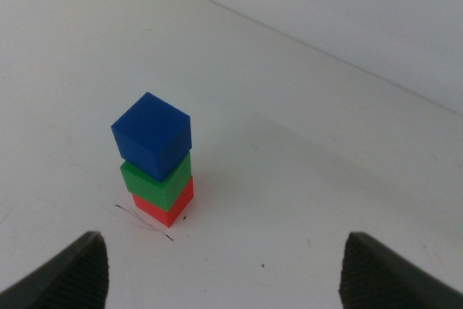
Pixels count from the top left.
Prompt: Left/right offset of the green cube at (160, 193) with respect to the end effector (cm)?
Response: left: 5.0 cm

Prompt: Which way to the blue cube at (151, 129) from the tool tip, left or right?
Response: left

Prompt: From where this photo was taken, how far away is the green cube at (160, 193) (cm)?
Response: approximately 38.2 cm

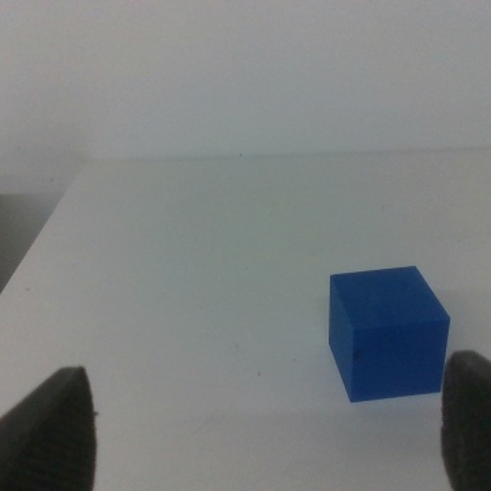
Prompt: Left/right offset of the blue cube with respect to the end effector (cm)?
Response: right: 6.5 cm

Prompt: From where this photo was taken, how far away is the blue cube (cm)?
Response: approximately 31.1 cm

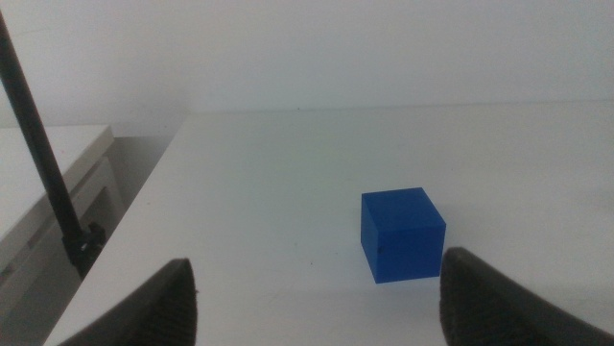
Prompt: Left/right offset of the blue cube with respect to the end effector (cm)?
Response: right: 6.4 cm

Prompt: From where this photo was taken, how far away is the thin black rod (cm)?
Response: approximately 39.5 cm

